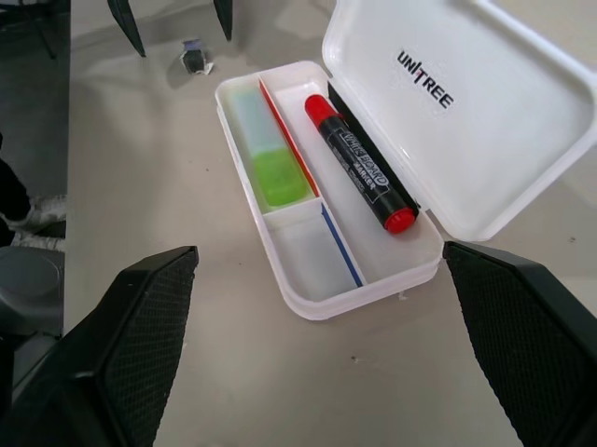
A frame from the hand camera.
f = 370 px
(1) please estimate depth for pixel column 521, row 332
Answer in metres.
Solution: The distance from the camera to pixel column 521, row 332 comes out to 0.069 m.
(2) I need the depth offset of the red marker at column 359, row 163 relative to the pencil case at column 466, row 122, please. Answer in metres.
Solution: The distance from the camera to the red marker at column 359, row 163 minus the distance to the pencil case at column 466, row 122 comes out to 0.040 m.
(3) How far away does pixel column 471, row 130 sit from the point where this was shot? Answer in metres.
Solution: In camera coordinates, pixel column 471, row 130 has a depth of 0.174 m.
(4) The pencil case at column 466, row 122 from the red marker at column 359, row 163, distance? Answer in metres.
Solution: Going straight from the pencil case at column 466, row 122 to the red marker at column 359, row 163 covers 0.062 m.
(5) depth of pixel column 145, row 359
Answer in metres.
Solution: Pixel column 145, row 359 sits 0.067 m from the camera.
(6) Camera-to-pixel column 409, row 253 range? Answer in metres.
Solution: From the lens, pixel column 409, row 253 is about 0.193 m away.
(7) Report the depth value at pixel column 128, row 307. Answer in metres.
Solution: The picture puts pixel column 128, row 307 at a depth of 0.065 m.
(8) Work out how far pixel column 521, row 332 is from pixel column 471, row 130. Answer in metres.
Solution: The distance separating pixel column 521, row 332 and pixel column 471, row 130 is roughly 0.131 m.
